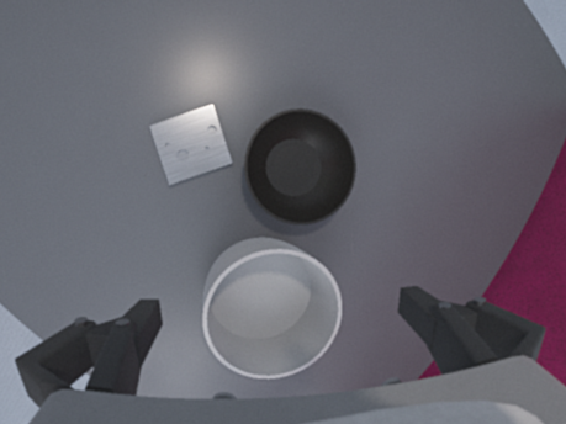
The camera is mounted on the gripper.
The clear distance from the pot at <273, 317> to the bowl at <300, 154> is 2.1 cm.
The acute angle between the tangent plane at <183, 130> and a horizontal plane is 0°.
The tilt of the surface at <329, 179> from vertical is 46°.
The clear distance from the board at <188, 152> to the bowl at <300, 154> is 2.2 cm.
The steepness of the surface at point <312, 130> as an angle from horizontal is 49°.
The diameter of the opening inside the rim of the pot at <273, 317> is 13.3 cm.
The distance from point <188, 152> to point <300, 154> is 12.9 cm.
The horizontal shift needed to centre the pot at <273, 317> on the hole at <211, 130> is 19.8 cm.
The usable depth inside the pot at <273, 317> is 8.1 cm.
